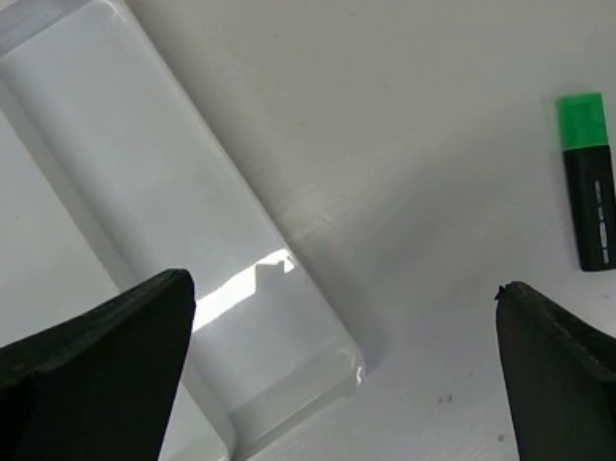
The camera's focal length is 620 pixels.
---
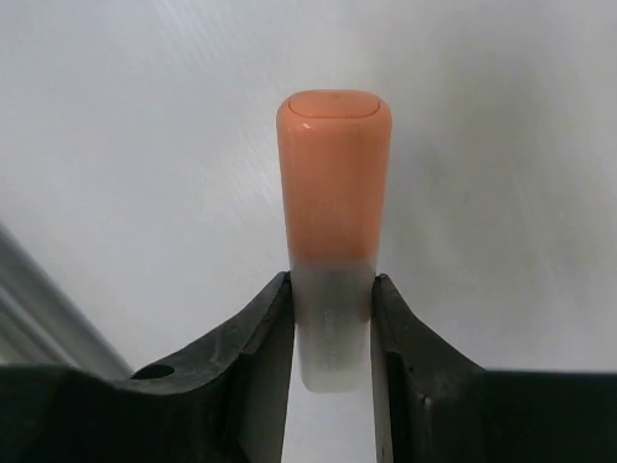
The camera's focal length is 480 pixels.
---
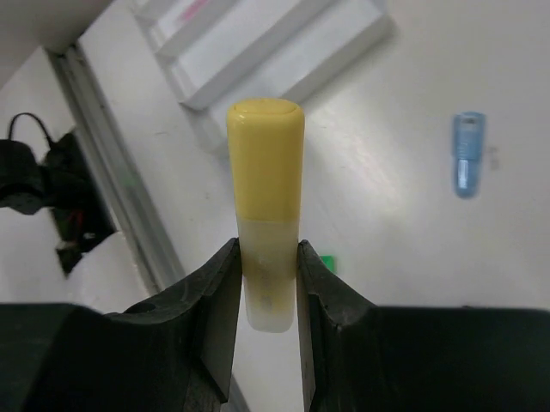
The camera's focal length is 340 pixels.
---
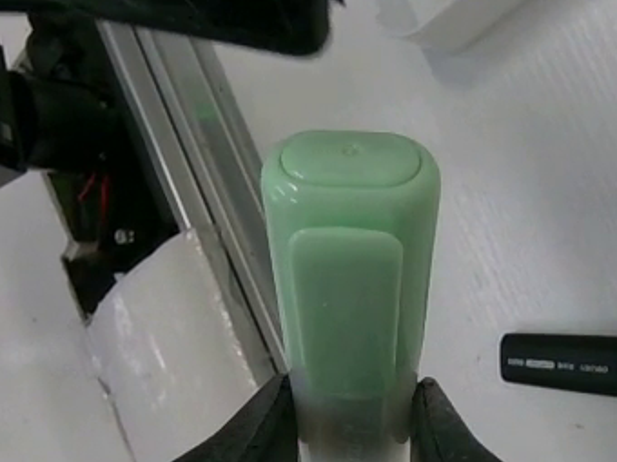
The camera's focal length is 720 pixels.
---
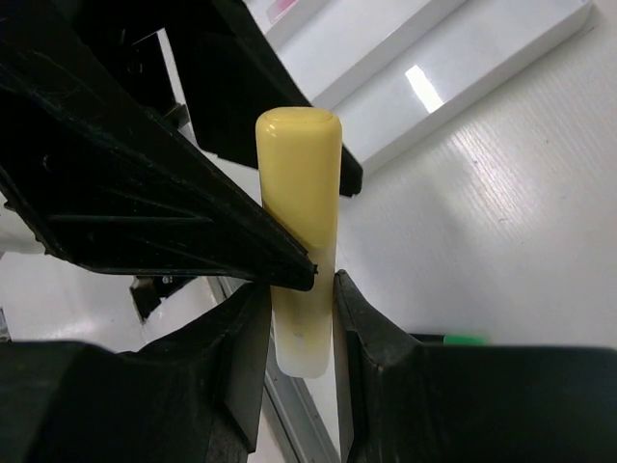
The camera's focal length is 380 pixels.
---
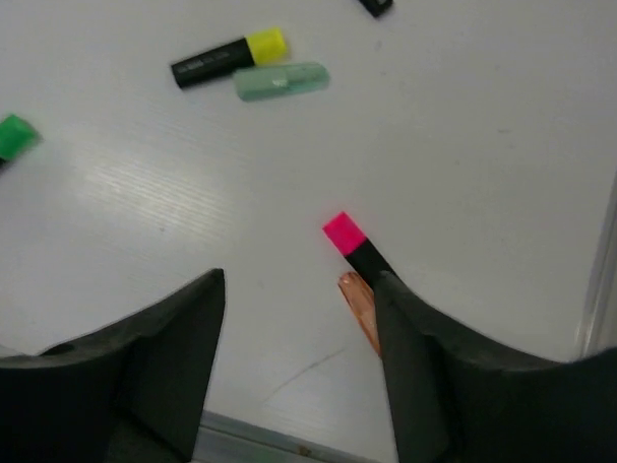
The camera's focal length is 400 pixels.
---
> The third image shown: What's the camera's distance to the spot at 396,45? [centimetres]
Approximately 38.1 cm.
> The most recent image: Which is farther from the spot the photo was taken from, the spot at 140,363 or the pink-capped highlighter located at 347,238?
The pink-capped highlighter located at 347,238, it's more distant.
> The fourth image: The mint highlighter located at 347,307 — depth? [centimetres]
Approximately 10.2 cm.
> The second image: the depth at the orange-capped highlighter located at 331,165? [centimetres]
10.4 cm, roughly.
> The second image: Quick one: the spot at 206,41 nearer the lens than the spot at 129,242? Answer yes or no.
Yes.
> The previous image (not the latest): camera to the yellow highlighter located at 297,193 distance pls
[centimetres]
Roughly 10.8 cm from the viewpoint.
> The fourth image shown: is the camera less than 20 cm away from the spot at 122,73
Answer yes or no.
No.
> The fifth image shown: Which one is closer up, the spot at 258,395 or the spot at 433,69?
It looks like the spot at 258,395 is nearer.
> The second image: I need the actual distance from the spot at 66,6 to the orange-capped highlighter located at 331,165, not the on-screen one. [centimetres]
roughly 12.6 cm
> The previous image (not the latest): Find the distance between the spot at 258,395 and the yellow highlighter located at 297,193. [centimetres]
I'd say 5.9 cm.
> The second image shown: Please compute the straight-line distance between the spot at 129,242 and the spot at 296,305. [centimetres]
Approximately 10.7 cm.
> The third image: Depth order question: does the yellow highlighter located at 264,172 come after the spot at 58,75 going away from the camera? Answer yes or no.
No.
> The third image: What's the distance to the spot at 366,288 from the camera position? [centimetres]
I'd estimate 37.1 cm.
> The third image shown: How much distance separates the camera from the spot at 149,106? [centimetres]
Around 51.1 cm.
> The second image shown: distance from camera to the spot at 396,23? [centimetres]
The spot at 396,23 sits about 15.0 cm away.
